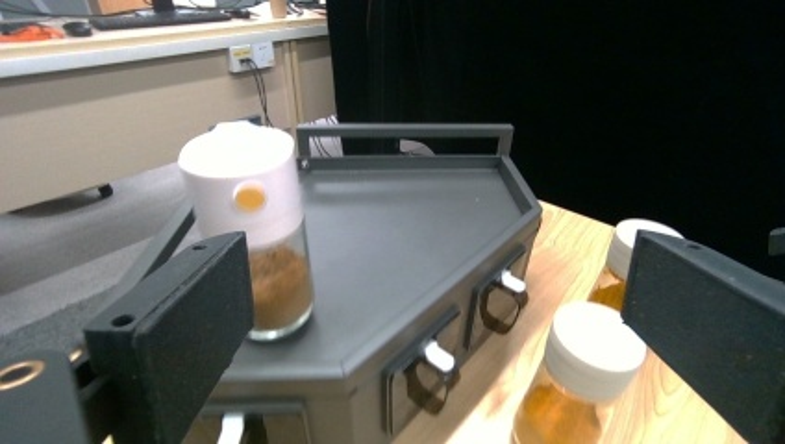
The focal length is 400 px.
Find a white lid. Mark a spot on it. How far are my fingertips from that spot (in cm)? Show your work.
Where the fingertips would meet: at (426, 249), depth ≈ 11.4 cm
White lid: at (595, 348), depth ≈ 24.8 cm
Ahead = object depth - fingertip depth = 24.8 - 11.4 = 13.4 cm
Right of the fingertips ≈ 11.6 cm
Down from the fingertips ≈ 7.1 cm
Distance = √(ahead² + right² + down²) = √(13.4² + 11.6² + 7.1²) = 19.1 cm
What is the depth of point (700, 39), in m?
0.741
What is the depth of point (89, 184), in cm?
133.1
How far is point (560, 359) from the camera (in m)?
0.256
